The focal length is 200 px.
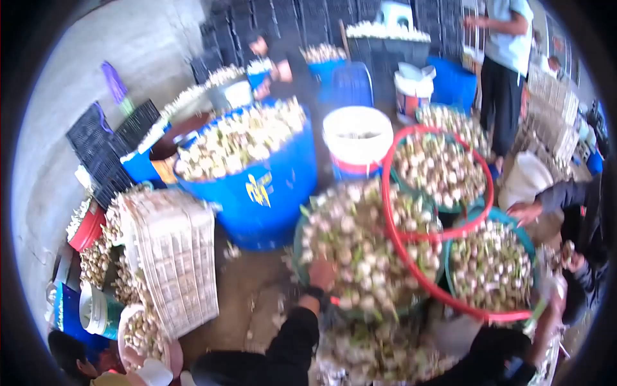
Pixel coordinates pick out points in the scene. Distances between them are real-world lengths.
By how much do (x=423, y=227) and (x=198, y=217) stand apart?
76.7 cm

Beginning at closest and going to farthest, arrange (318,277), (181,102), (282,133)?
1. (318,277)
2. (282,133)
3. (181,102)

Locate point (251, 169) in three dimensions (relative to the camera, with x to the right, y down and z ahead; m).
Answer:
(-0.182, -0.102, 0.555)

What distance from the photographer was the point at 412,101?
1.163 meters

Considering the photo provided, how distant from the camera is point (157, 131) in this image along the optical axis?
43.35 inches

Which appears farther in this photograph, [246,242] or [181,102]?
[181,102]

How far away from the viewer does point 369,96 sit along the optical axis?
5.205 ft

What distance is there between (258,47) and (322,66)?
60.7cm

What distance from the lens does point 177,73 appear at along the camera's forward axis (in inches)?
70.84

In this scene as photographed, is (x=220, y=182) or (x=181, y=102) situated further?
(x=181, y=102)

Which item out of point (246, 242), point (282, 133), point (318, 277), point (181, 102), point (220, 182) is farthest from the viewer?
point (181, 102)

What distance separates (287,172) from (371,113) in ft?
1.749

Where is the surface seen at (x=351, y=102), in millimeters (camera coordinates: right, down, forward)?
(345, -942, 1632)

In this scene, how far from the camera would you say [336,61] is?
52.60 inches

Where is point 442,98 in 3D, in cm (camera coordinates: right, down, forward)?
(97.8, -80.4, 111.2)

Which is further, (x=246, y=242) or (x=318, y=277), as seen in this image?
(x=246, y=242)

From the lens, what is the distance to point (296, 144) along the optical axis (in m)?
0.630

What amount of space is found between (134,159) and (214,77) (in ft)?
4.276

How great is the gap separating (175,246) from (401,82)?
1.606 meters

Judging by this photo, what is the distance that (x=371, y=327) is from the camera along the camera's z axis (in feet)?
1.824

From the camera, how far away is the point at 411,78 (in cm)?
115.2

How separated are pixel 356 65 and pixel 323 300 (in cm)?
173.7

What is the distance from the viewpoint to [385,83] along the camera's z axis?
4.433ft
